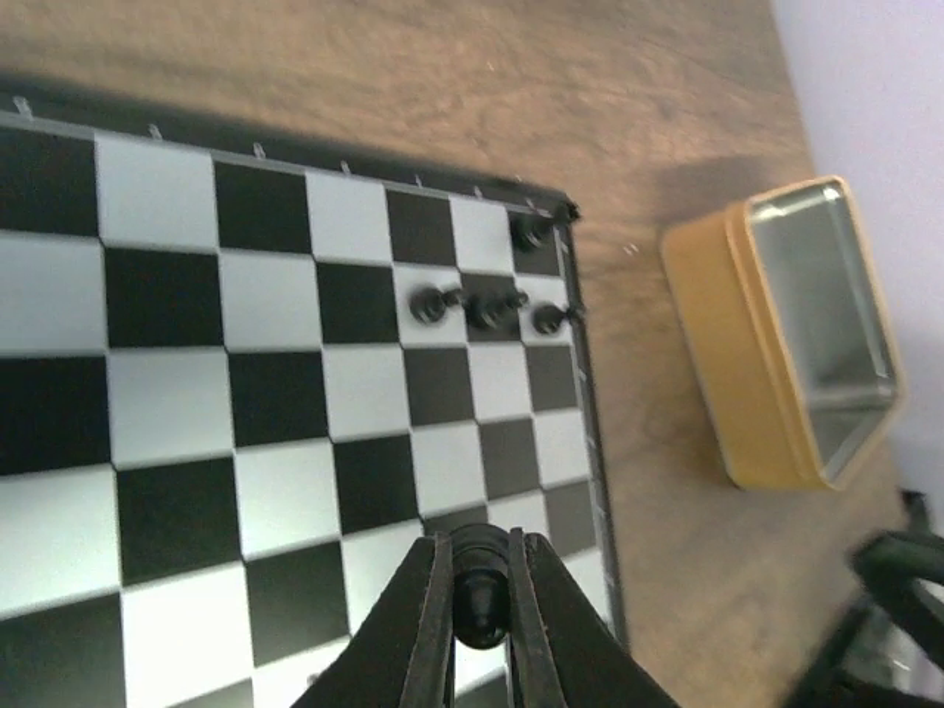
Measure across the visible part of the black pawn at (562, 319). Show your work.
Real size ≈ 2.2 cm
Edges: (533, 319), (583, 319)
Apparent size = 583 - 533 = 50 px
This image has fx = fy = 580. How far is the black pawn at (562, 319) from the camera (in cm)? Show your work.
Depth = focal length · real size / apparent size = 580 · 2.2 / 50 = 25.5 cm
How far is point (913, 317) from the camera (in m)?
0.57
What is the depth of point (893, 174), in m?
0.56
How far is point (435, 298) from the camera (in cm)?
22.0
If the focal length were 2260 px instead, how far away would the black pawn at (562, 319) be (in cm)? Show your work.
Depth = focal length · real size / apparent size = 2260 · 2.2 / 50 = 99.4 cm
